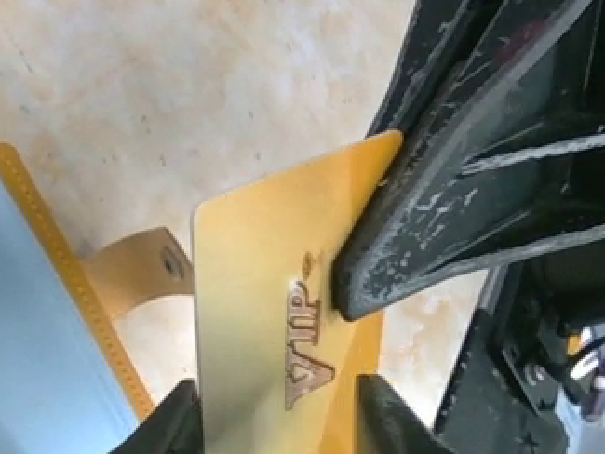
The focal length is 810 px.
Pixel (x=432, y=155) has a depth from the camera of 0.155 m.
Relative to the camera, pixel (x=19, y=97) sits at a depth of 0.243 m.
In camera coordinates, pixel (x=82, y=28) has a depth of 0.272 m.
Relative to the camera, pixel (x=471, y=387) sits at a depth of 0.423 m.
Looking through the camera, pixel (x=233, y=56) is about 0.336 m away.
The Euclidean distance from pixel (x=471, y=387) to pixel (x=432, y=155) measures 0.293 m.
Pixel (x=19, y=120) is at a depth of 0.240 m.
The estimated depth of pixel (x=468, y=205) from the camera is 0.170 m.
